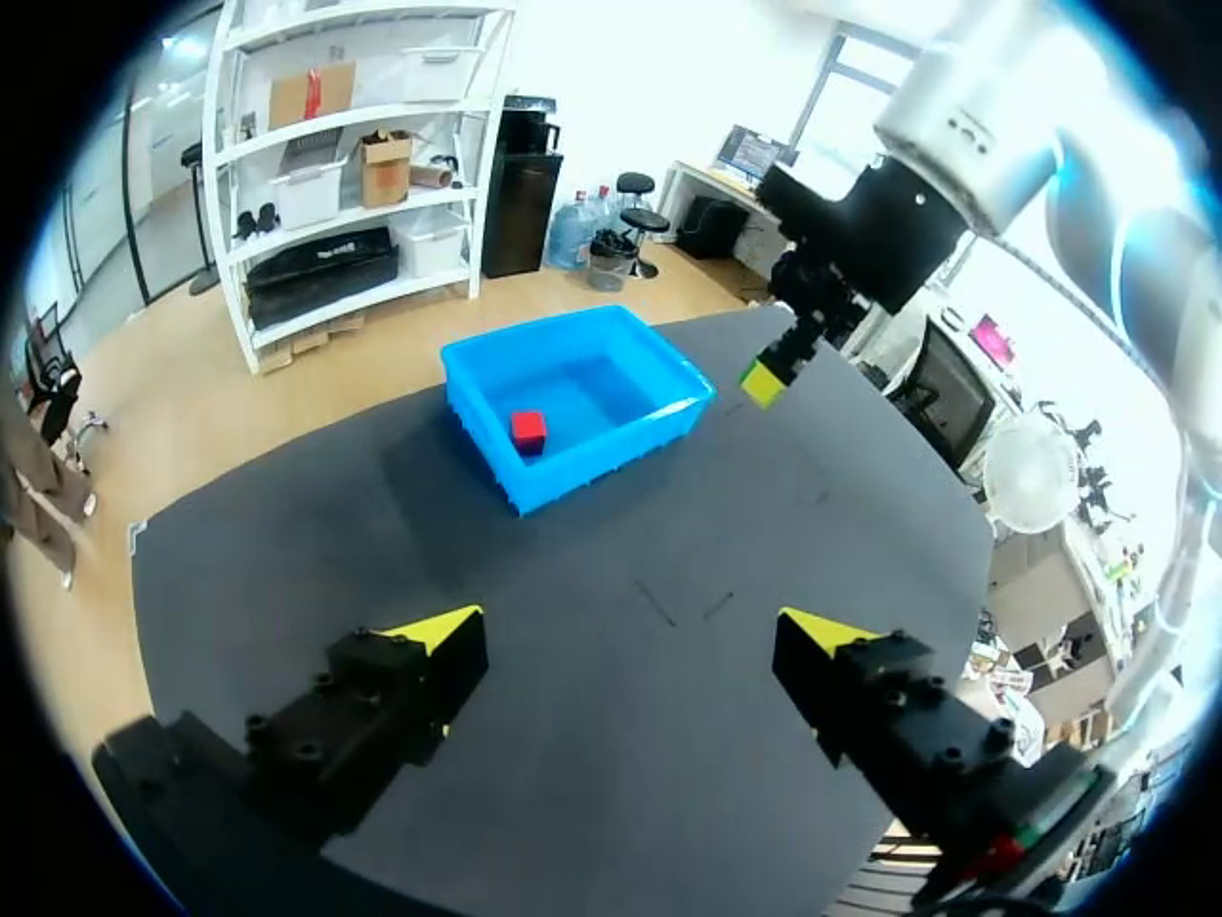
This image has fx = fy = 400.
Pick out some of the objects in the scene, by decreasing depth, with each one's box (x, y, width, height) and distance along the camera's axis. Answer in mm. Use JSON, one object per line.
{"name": "computer monitor", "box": [718, 126, 80, 55], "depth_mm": 2086}
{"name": "black stool", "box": [617, 172, 53, 107], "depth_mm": 1981}
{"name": "trash bin", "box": [588, 229, 48, 63], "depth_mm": 1854}
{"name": "blue water jug", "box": [548, 191, 50, 78], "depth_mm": 1849}
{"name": "black cabinet", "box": [481, 147, 82, 132], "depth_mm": 1471}
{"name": "white metal shelf", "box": [250, 264, 220, 84], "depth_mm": 1370}
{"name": "cardboard box", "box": [290, 329, 40, 26], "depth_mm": 1201}
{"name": "office chair", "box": [890, 323, 105, 147], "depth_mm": 1142}
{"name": "blue plastic bin", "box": [441, 306, 275, 210], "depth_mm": 458}
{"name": "red cube", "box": [512, 411, 34, 46], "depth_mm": 352}

